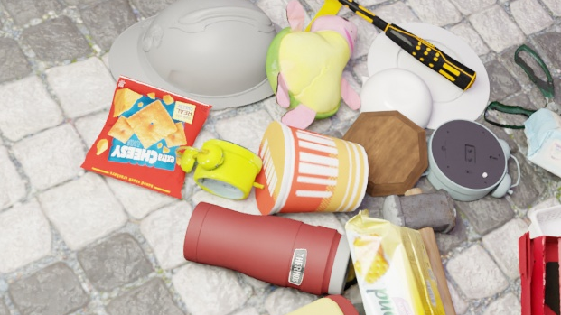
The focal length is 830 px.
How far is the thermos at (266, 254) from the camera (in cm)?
104.1
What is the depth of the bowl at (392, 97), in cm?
124.2
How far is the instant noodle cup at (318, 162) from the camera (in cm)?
110.9
